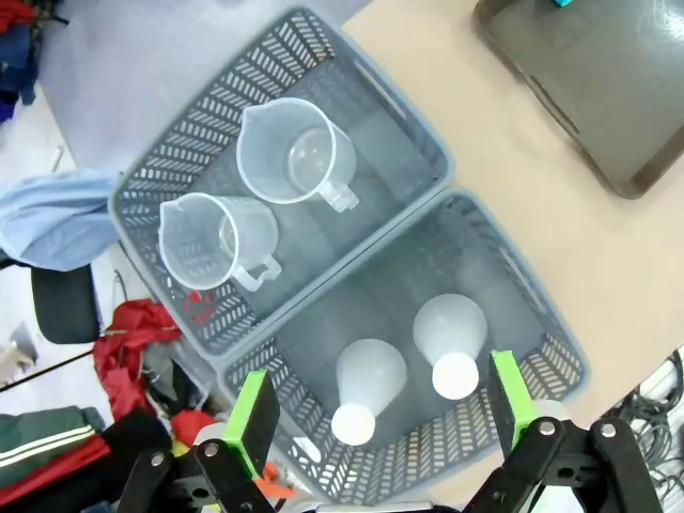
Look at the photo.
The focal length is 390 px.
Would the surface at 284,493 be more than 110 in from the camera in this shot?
no
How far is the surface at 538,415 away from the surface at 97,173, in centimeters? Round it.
152 cm
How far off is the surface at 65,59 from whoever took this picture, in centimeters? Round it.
164 cm
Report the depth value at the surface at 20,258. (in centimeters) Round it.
95 cm
